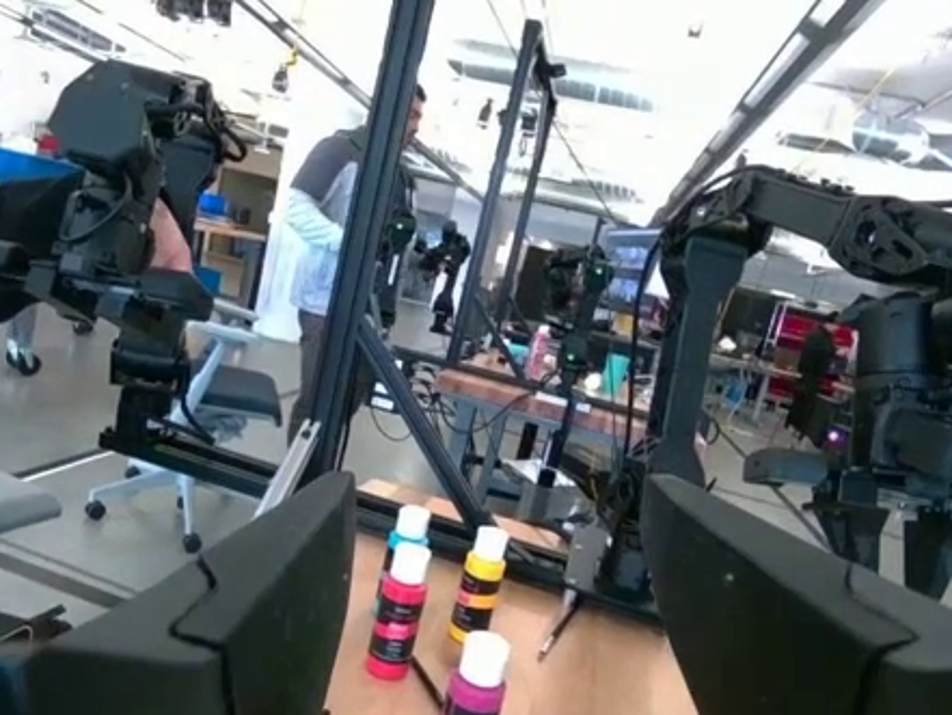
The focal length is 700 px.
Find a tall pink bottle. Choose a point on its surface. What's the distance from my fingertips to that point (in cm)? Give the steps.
Where the fingertips would meet: at (510, 503), depth: about 10.9 cm
Tall pink bottle: at (476, 694), depth: about 40.7 cm
Forward = object depth - fingertip depth = 40.7 - 10.9 = 29.8 cm
Right of the fingertips: about 0.9 cm
Down from the fingertips: about 16.2 cm
Straight-line distance = sqrt(forward^2 + right^2 + down^2) = sqrt(29.8^2 + 0.9^2 + 16.2^2) = 33.9 cm
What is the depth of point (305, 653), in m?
0.080
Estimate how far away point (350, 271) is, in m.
0.758
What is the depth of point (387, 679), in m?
0.527
